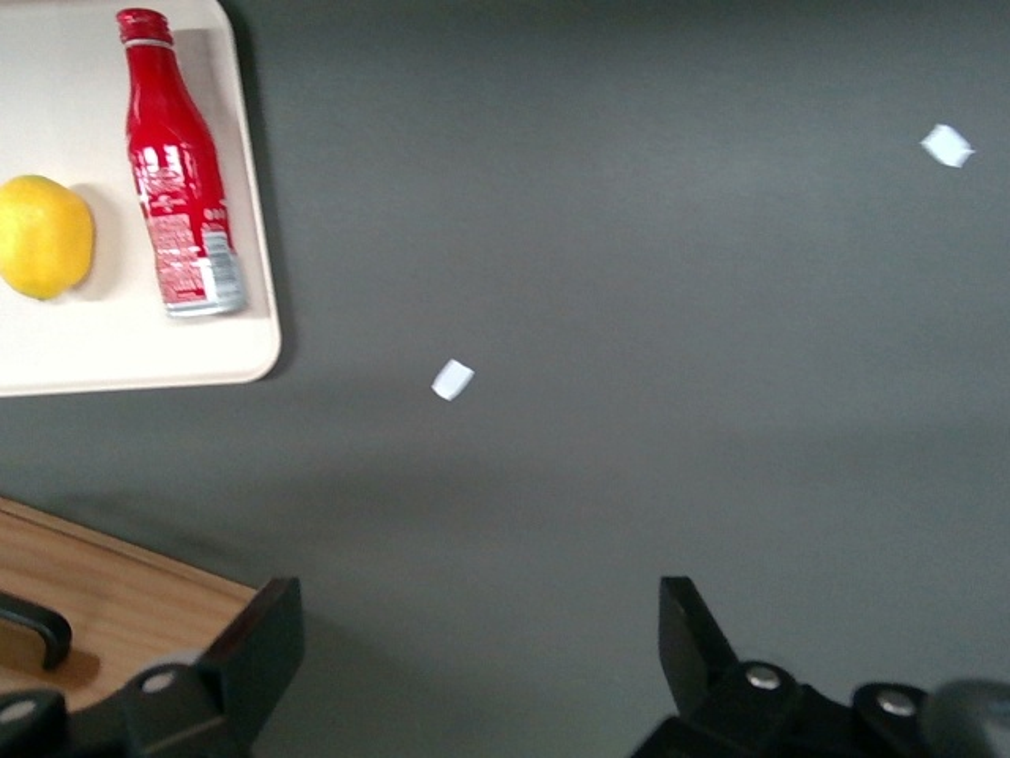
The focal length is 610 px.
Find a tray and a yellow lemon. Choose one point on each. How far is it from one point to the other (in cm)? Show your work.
Tray: pixel (106, 335), depth ~ 45.0 cm
Yellow lemon: pixel (48, 228), depth ~ 39.6 cm
Difference in the image plane ~ 6.7 cm
Depth difference = 45.0 - 39.6 = 5.4 cm
Total distance = sqrt(difference in the image plane**2 + depth difference**2) = sqrt(6.7**2 + 5.4**2) = 8.6 cm
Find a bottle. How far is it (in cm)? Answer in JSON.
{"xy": [169, 142], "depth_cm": 37.4}
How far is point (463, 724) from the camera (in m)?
0.527
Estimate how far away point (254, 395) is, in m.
0.460
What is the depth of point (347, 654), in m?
0.512
